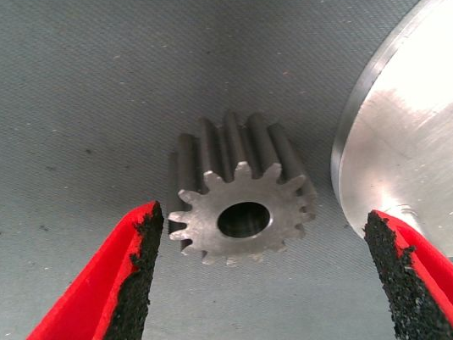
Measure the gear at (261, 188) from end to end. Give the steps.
Actual size ~ 3.9 cm
Edges: (170, 187), (315, 190)
Size in pixels = sqrt((315 - 170)**2 + (190 - 187)**2) = 145 px
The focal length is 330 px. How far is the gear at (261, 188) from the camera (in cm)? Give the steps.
Depth = focal length * actual size / size in pixels = 330 * 3.9 / 145 = 8.9 cm
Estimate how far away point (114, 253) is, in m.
0.08
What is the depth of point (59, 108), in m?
0.09
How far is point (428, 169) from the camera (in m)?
0.11
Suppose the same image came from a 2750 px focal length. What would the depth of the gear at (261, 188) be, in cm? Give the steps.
Depth = focal length * actual size / size in pixels = 2750 * 3.9 / 145 = 74.0 cm
